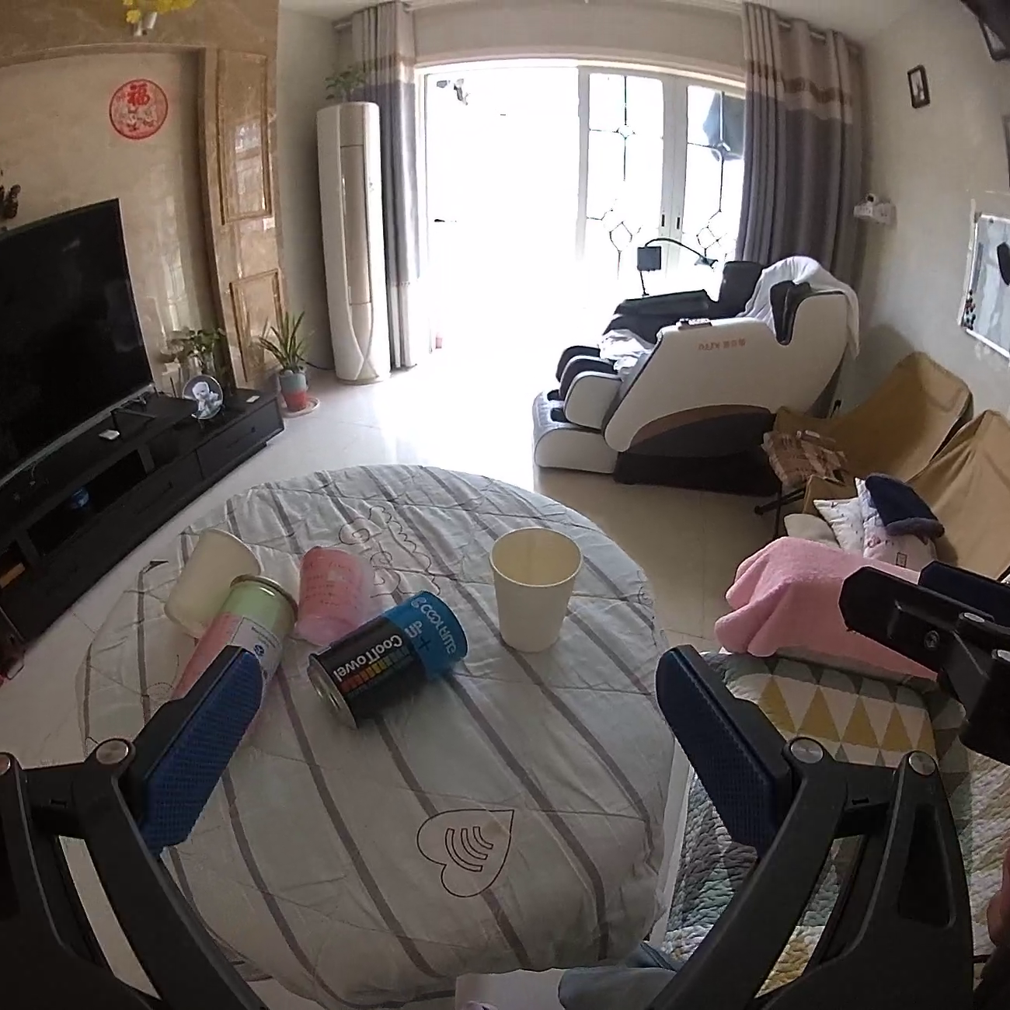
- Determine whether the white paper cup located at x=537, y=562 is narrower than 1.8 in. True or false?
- False
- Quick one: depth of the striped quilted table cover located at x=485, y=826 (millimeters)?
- ~269 mm
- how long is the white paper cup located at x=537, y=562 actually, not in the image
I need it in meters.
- ~0.102 m
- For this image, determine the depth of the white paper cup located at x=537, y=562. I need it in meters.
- ~0.399 m
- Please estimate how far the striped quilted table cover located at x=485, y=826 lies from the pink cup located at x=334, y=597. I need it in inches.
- ~8.4 in
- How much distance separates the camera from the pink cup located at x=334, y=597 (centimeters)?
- ~37.8 cm
